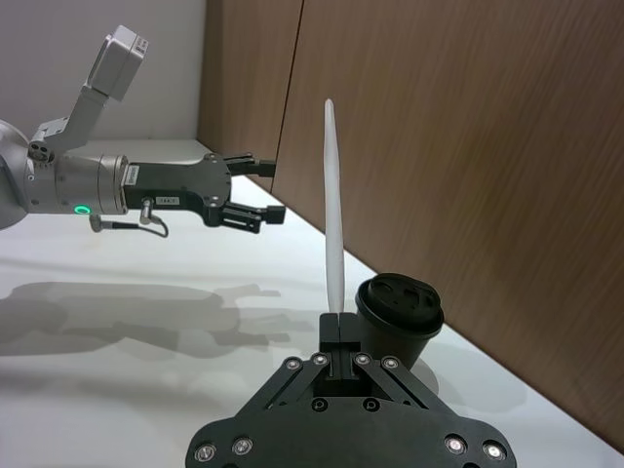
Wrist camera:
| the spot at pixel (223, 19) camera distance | 83.7 cm |
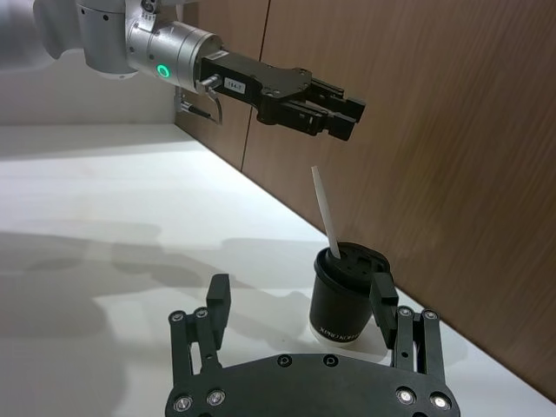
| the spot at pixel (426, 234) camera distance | 48.5 cm |
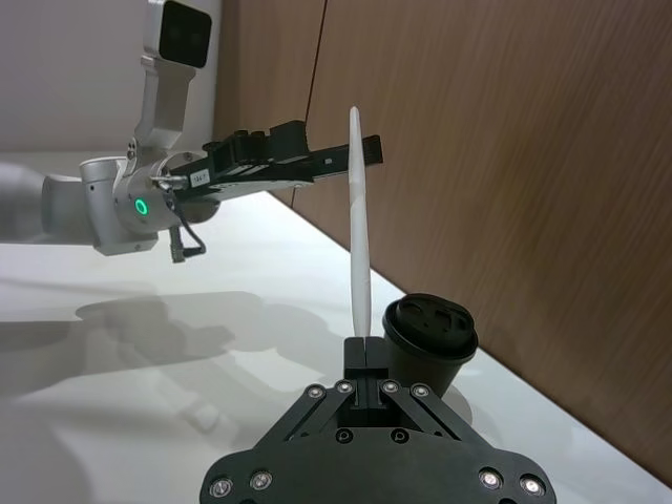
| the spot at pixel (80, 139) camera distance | 86.1 cm |
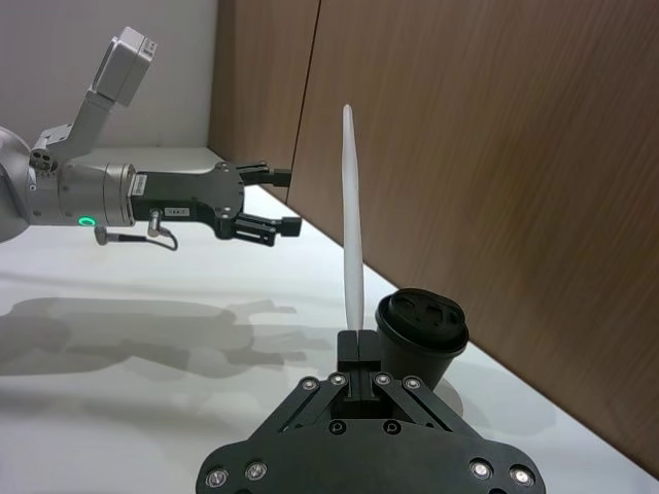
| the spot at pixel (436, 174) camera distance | 53.3 cm |
